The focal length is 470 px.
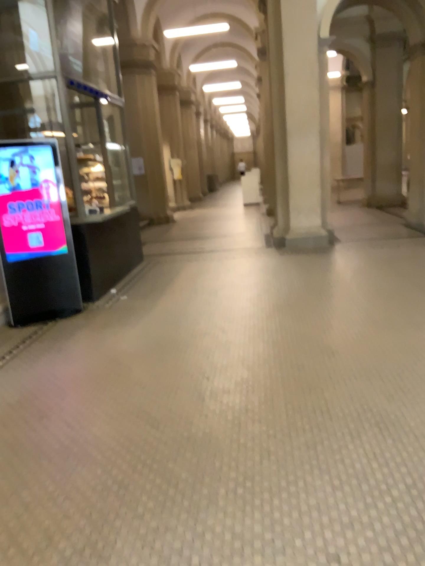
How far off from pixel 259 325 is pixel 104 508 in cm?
242

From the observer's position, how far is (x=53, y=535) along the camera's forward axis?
196 centimetres

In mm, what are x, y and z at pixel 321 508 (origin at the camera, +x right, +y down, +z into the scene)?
(451, 953, 1985)

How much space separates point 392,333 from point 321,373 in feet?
3.20

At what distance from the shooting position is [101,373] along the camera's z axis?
3.53 metres

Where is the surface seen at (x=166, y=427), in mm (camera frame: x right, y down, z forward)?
(-273, 840, 2732)

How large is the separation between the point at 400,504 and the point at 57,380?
2450mm

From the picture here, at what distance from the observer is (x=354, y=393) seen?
291 cm

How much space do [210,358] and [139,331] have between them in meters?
0.98

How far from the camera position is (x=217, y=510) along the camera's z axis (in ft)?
6.64

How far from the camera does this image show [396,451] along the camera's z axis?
2330mm

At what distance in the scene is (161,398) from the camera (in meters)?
3.08

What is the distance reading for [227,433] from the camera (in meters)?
2.61

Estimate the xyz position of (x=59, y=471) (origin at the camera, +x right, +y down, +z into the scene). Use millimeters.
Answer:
(-775, 958, 2391)

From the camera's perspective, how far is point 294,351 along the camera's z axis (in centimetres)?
362

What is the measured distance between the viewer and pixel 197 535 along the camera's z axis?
1899 millimetres

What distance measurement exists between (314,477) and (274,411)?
64 centimetres
